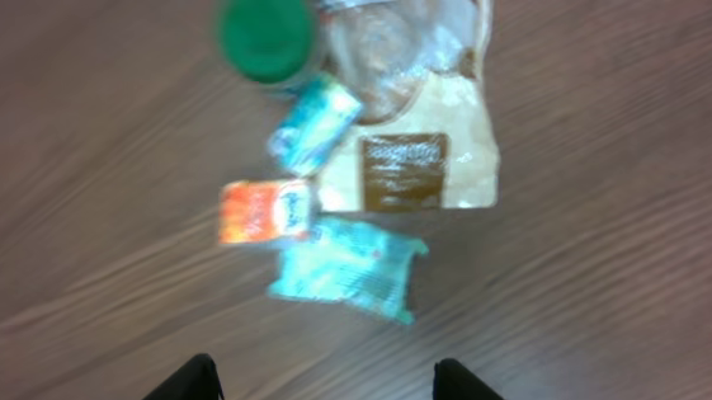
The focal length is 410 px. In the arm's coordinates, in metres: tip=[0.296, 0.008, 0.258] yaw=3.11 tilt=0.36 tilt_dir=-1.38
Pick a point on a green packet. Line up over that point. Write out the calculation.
Green packet: pixel (347, 267)
Where the gripper would land: (362, 246)
Gap right in the picture ≈ -0.012 m
Gap up in the picture ≈ -0.017 m
Picture right, in the arm's axes = (cos(yaw), sin(yaw)) = (cos(3.11), sin(3.11)) = (-1.000, 0.032)
Picture up, in the arm's axes = (-sin(yaw), cos(yaw)) = (-0.032, -1.000)
Move = gap right * picture right + gap up * picture up = -0.012 * (-1.000, 0.032) + (-0.017) * (-0.032, -1.000) = (0.013, 0.017) m
Target = tip + move = (0.296, 0.008) + (0.013, 0.017) = (0.309, 0.025) m
Length of the move = sqrt(0.013^2 + 0.017^2) = 0.021 m
Lined up already (within 0.02 m)? 0.021 >= 0.02, so no
